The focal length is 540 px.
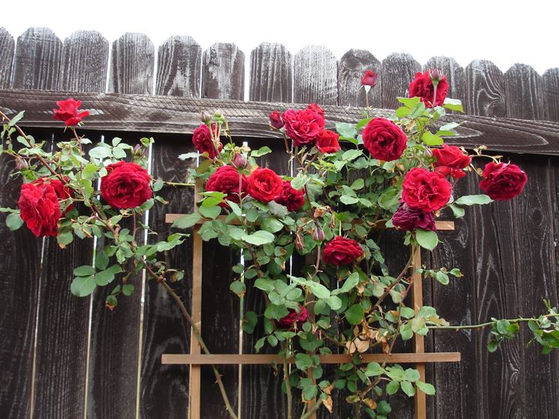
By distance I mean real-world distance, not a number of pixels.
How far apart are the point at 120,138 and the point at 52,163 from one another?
23cm

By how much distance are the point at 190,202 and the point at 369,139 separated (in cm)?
63

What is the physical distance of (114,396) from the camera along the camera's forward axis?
1.61m

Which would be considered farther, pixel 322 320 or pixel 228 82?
pixel 228 82

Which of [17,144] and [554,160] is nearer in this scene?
[17,144]

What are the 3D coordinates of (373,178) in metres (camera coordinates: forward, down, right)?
(1.70, -0.10, 0.29)

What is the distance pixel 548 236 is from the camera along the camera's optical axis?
1.94 meters

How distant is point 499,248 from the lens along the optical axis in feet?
6.23

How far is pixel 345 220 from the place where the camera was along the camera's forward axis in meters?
1.61

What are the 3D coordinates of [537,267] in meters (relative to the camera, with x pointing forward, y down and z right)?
(1.92, 0.20, 0.91)

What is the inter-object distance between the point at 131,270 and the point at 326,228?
611 millimetres

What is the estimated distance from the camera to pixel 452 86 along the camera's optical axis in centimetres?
195

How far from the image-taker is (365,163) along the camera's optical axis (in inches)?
65.9

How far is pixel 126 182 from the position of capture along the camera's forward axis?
4.39ft

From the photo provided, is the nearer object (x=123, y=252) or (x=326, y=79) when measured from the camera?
(x=123, y=252)

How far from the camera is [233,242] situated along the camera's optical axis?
1488 millimetres

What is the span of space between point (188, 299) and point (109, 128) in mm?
582

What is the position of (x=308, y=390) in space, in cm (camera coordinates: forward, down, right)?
(150, 50, 8)

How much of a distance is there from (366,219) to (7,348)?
113 centimetres

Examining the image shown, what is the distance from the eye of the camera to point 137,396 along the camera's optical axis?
161cm

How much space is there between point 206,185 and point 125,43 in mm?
659
